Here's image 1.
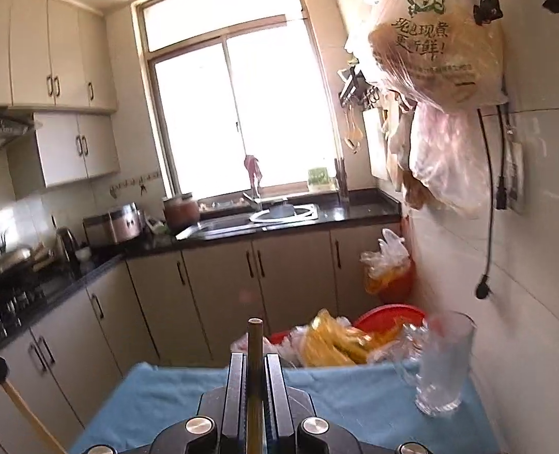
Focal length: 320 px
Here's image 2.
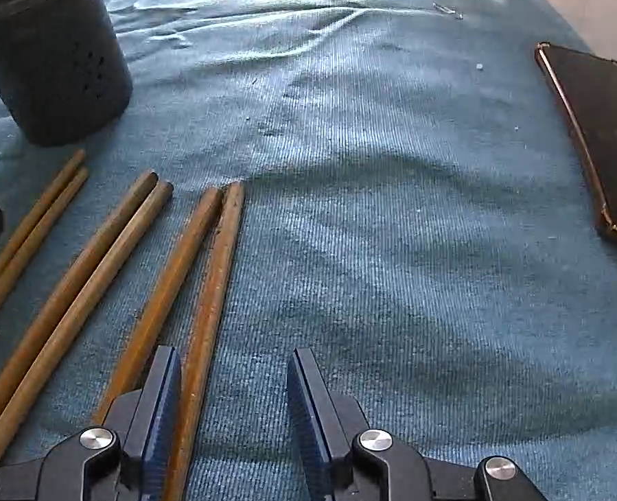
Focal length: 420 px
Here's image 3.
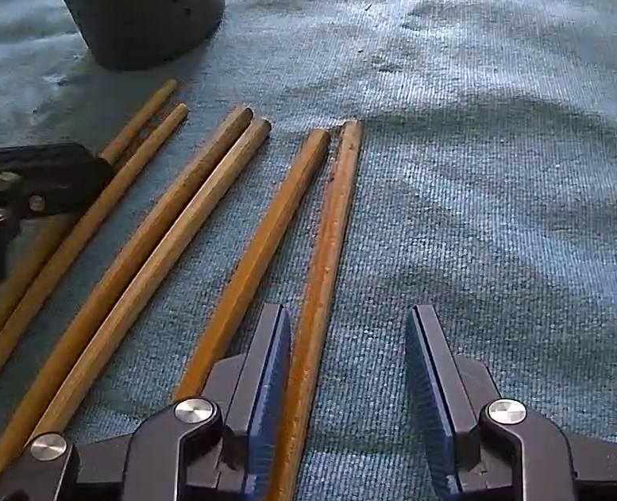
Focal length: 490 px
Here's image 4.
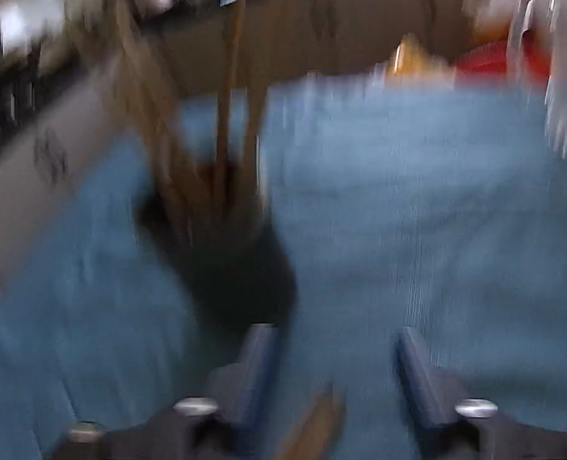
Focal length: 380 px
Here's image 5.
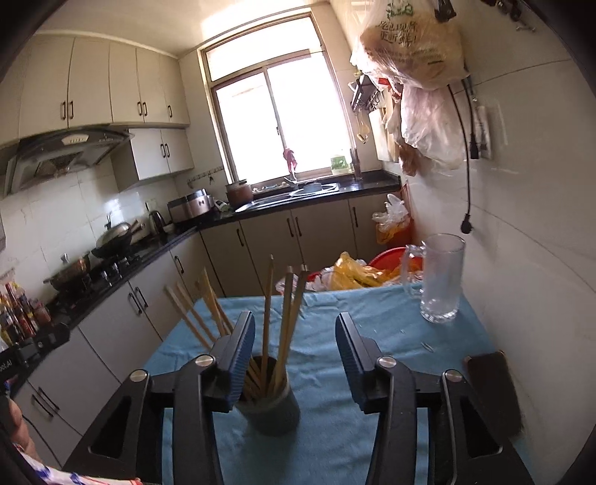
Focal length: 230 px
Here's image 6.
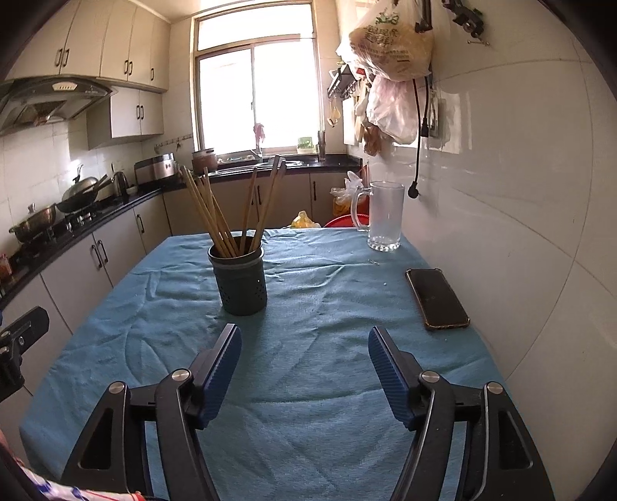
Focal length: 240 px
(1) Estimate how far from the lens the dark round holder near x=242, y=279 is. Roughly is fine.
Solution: 0.3 m
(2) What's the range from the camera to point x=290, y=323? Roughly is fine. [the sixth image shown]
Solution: 0.3 m
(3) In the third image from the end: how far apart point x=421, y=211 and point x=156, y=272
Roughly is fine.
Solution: 0.2 m
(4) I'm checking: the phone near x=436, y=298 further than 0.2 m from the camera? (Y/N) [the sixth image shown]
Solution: Y
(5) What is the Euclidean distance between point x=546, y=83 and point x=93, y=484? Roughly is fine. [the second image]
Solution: 0.3 m
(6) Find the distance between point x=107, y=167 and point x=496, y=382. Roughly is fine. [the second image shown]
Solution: 0.2 m
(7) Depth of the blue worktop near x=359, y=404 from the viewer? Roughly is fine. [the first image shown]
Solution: 0.5 m
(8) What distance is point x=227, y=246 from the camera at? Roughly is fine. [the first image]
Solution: 1.5 m
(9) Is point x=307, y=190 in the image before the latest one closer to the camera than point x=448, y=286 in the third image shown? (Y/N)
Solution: N
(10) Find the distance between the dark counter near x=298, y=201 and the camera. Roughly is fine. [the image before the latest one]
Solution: 1.4 m
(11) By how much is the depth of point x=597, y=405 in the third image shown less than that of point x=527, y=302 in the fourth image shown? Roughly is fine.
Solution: 0.1 m
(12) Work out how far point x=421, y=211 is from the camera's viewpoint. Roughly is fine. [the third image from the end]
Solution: 0.3 m
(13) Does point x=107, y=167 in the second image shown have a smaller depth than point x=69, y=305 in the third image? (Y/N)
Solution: N
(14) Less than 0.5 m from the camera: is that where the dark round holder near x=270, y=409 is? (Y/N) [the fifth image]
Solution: Y
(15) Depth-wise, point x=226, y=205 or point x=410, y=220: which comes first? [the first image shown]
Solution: point x=410, y=220
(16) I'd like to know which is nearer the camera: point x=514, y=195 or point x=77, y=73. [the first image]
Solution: point x=514, y=195
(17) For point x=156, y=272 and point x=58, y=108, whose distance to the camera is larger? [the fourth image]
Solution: point x=58, y=108
